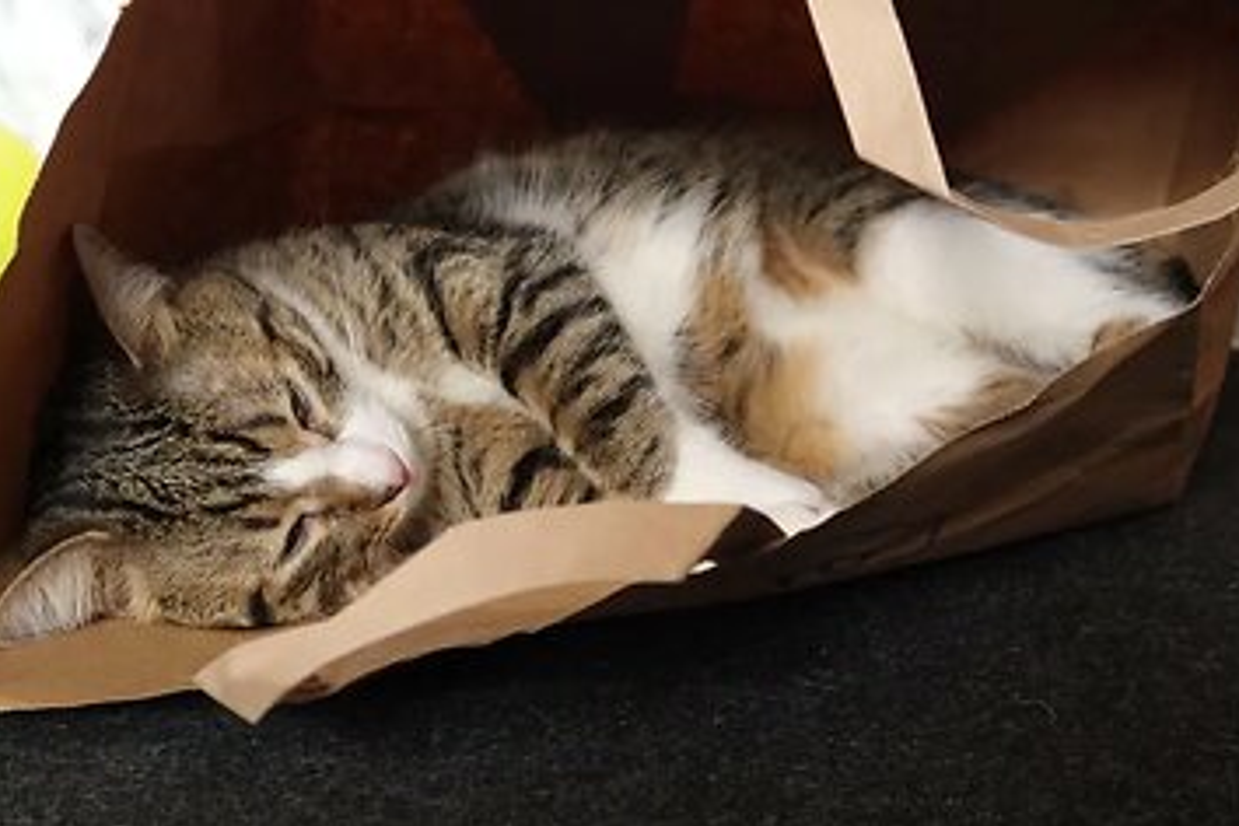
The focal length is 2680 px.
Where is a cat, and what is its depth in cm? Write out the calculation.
Location: (537, 372)
Edge pixels: (33, 477), (1167, 267)
Size in the image = √((1167 - 33)² + (477 - 267)²) = 1153 px
Real size ≈ 42.7 cm
Distance = focal length · real size / size in the image = 2680 · 42.7 / 1153 = 99.3 cm
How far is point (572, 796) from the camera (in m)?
0.860
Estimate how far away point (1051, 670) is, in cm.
89.6
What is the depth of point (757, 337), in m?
1.022
